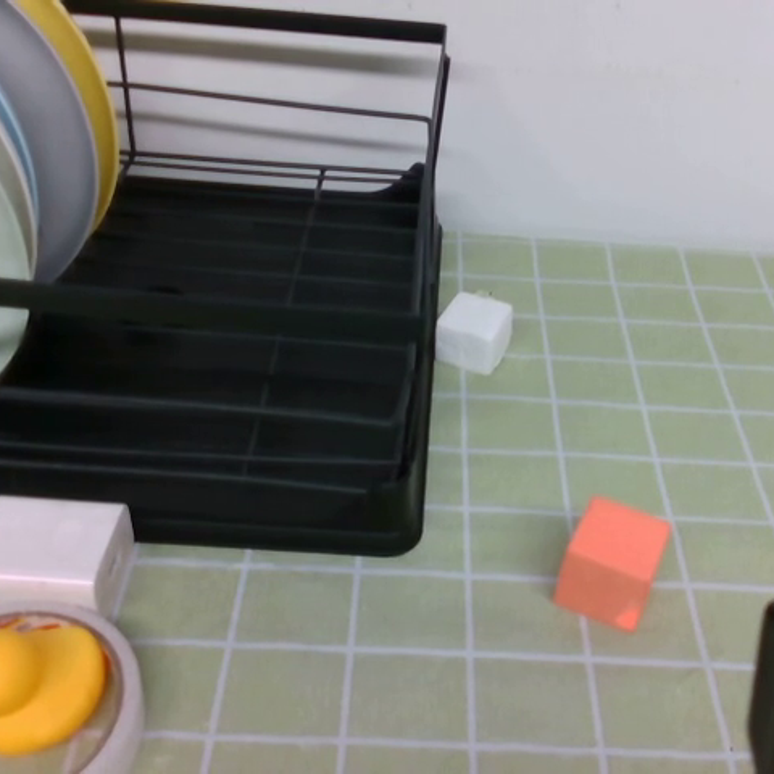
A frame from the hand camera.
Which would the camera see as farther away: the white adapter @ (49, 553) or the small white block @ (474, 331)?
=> the small white block
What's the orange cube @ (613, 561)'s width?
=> 3.9 centimeters
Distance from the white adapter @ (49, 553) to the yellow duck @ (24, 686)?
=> 6.7 centimeters
